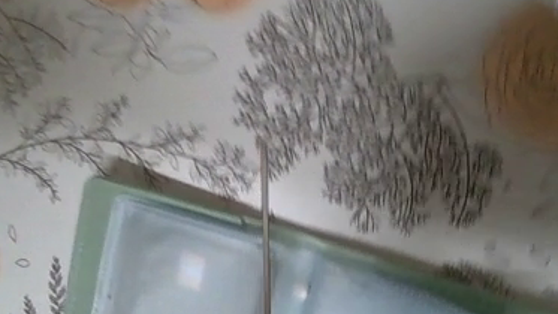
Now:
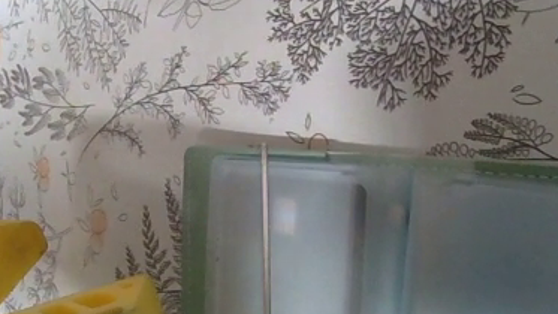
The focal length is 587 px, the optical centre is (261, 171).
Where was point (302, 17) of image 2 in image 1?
[277, 112]
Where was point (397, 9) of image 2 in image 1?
[383, 138]
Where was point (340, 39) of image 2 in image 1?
[317, 149]
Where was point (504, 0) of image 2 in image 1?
[490, 163]
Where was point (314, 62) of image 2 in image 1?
[286, 162]
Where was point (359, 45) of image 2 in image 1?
[338, 161]
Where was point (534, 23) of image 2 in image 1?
[514, 192]
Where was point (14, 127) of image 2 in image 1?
out of view
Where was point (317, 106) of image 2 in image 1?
[284, 208]
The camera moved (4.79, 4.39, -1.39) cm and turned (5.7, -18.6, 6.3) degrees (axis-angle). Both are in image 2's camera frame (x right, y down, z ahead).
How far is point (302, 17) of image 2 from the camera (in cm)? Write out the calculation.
In image 1: (277, 112)
Lens distortion: small
With the camera's turn undone = (277, 112) rotated by (-5.7, 18.6, -6.3) degrees = (472, 157)
Parallax in x = 472 - 302 = 170 px
Pixels from centre = 472 - 261 = 211 px
Depth = (focal length * move right - pixels from centre * move ahead) / parallax = (587 * 4.79 - 211 * (-1.39)) / 170 = (2811.73 - (-293.29)) / 170 = 3105.02 / 170 = 18.3 cm
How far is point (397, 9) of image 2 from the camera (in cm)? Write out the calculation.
In image 1: (383, 138)
Lens distortion: small
With the camera's turn undone = (383, 138) rotated by (-5.7, 18.6, -6.3) degrees = (602, 170)
Parallax in x = 602 - 397 = 205 px
Pixels from centre = 602 - 261 = 341 px
Depth = (focal length * move right - pixels from centre * move ahead) / parallax = (587 * 4.79 - 341 * (-1.39)) / 205 = (2811.73 - (-473.99)) / 205 = 3285.72 / 205 = 16.0 cm
